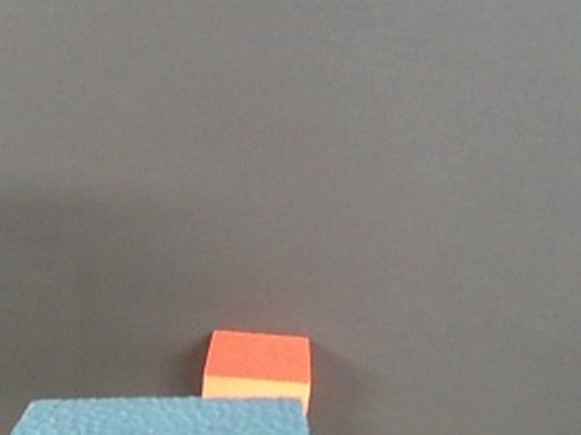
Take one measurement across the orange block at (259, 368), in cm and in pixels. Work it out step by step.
Actual span ~ 6.2 cm
Edges: (206, 362), (311, 375)
Apparent span = sqrt((311 - 206)**2 + (375 - 362)**2) = 106 px
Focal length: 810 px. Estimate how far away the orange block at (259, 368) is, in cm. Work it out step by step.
Distance from the camera = focal length * actual span / apparent span = 810 * 6.2 / 106 = 47.4 cm
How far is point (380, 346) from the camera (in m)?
0.50
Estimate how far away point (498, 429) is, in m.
0.51
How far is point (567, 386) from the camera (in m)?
0.50
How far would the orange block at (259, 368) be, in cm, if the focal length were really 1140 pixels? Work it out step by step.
Distance from the camera = focal length * actual span / apparent span = 1140 * 6.2 / 106 = 66.7 cm
